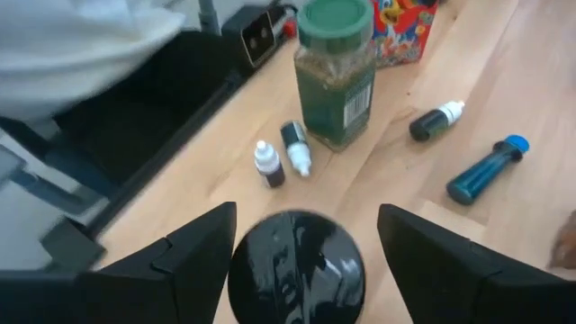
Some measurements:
### After exchanging the positions of the oregano jar and the glossy black lid, would the camera see the glossy black lid as the nearer of the two?
no

### Cutting away the image from the top down, is the glossy black lid gone before the oregano jar?
no

### If a ripple spread out evenly in all directions from the camera, which object would it pass first, the oregano jar or the glossy black lid?
the glossy black lid

